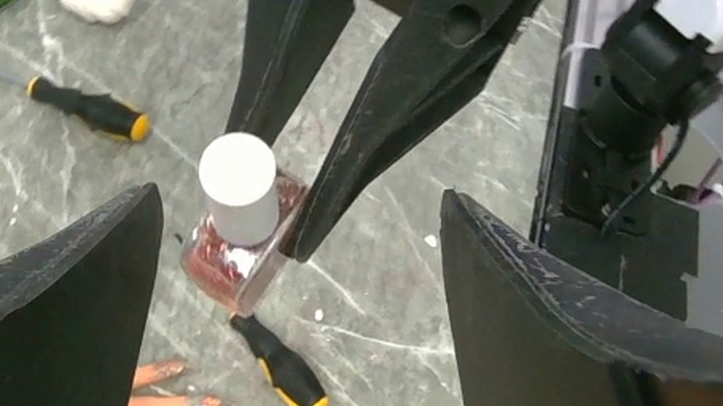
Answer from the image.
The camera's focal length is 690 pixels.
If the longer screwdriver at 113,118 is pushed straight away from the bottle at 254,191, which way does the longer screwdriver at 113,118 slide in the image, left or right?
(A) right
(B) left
(B) left
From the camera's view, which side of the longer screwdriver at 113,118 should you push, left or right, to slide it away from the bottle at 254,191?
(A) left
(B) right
(B) right
